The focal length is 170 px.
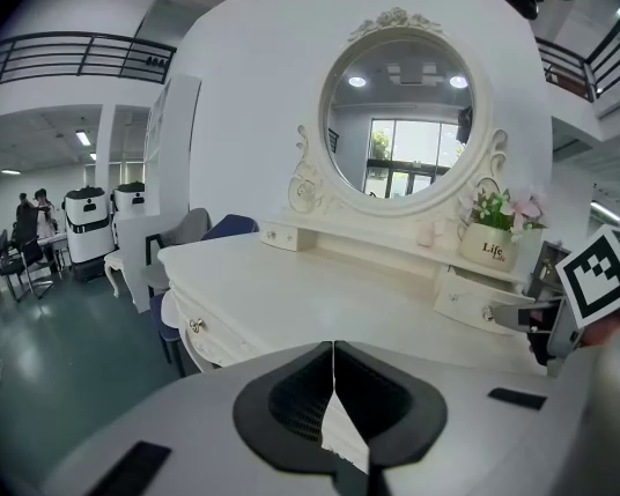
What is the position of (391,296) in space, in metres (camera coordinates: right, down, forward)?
(0.157, 0.094, 0.309)

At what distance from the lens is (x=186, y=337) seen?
1.587 feet

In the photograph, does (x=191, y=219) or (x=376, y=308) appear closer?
(x=376, y=308)

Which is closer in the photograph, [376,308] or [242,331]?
[242,331]

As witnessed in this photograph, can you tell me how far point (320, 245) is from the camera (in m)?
0.590

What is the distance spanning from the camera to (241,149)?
819 millimetres

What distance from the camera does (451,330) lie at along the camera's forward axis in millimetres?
208

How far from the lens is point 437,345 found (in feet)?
0.601

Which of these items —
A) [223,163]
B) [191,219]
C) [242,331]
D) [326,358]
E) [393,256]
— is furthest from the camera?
[191,219]

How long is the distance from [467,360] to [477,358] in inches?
0.70

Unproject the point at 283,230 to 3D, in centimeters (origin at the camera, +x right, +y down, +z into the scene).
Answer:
(-7.8, -5.2, 52.7)

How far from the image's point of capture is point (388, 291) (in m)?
0.326

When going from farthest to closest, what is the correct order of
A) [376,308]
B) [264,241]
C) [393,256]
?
[264,241] → [393,256] → [376,308]

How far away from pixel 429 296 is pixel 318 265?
27.0cm

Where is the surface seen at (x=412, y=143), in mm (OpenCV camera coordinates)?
(276, -297, 401)

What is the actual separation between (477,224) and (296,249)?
456 mm

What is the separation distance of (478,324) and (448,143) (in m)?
0.435

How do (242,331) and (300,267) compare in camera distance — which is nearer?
(242,331)

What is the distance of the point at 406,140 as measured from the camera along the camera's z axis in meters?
0.409

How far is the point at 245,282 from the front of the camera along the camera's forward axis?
332mm

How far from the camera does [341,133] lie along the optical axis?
0.517m

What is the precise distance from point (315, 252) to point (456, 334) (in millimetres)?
416

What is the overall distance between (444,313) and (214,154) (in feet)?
4.346
